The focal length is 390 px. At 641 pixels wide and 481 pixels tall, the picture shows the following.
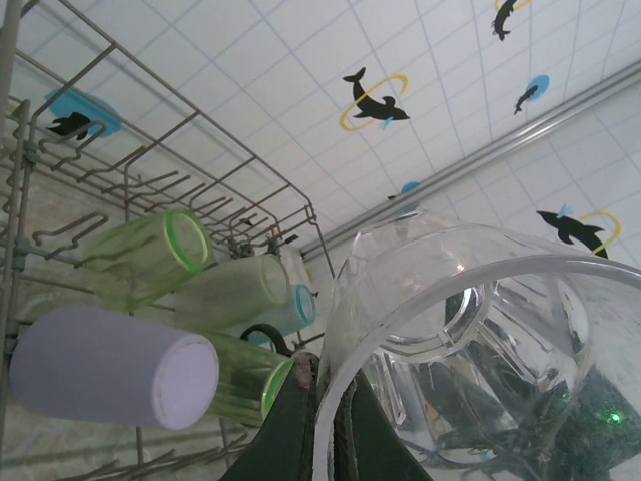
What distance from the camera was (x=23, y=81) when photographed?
0.426 meters

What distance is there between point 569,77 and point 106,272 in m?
0.864

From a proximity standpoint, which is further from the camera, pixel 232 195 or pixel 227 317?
pixel 232 195

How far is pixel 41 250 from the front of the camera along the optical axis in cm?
37.2

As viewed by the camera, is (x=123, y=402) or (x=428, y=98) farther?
(x=428, y=98)

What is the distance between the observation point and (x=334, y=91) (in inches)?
23.46

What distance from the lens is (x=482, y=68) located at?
658 millimetres

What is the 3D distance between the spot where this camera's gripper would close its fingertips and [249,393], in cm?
26.8

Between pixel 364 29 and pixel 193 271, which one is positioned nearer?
pixel 193 271

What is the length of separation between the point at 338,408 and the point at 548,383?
0.263ft

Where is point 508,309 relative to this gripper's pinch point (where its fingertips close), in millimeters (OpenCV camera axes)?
(64, -10, 39)

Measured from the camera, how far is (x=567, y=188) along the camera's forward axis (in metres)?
0.811

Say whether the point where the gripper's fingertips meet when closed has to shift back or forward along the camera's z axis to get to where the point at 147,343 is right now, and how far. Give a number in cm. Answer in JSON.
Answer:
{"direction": "forward", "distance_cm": 15.5}

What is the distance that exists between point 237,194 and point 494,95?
514 mm

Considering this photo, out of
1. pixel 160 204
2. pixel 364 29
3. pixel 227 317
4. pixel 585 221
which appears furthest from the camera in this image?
pixel 585 221

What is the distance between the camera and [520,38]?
625mm

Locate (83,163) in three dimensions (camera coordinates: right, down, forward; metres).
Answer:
(-0.299, -0.099, 0.493)

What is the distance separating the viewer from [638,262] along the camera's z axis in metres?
0.728

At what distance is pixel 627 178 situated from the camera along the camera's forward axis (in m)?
0.767

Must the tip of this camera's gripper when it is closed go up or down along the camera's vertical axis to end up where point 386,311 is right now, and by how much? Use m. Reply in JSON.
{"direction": "up", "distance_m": 0.019}

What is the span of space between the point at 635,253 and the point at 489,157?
0.333 metres

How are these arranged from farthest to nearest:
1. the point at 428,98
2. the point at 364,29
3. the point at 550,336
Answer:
the point at 428,98 > the point at 364,29 > the point at 550,336

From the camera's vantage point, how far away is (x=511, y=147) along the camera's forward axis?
0.861 meters

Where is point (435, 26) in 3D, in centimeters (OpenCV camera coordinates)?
(16.4, -30.5, 55.1)

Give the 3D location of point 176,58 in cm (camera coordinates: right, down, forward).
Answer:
(-17.0, -21.9, 46.4)

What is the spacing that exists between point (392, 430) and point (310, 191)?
764mm

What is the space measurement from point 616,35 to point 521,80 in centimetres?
17.6
